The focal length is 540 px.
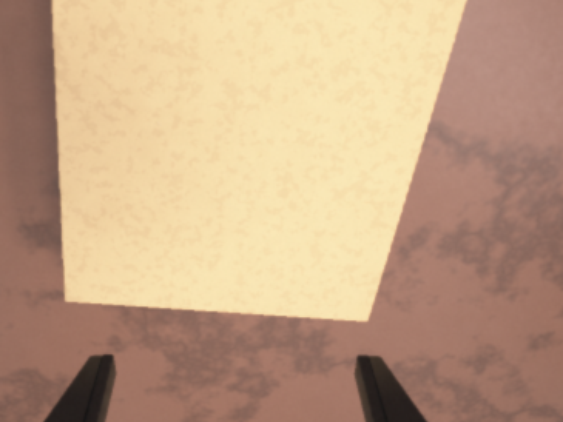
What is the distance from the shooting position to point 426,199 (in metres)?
0.293

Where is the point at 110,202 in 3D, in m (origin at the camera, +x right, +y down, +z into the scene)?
(-0.077, -0.004, 0.235)

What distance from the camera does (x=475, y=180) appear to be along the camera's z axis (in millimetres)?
290

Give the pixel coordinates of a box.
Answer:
[244,79]

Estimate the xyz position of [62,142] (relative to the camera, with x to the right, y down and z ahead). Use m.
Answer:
(-0.092, -0.029, 0.216)

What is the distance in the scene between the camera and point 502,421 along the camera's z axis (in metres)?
0.405

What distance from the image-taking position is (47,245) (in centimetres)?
28.5

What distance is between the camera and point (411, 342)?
1.160 feet

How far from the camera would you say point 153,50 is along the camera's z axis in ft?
0.651

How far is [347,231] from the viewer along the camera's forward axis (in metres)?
0.258

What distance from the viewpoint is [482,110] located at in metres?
0.267
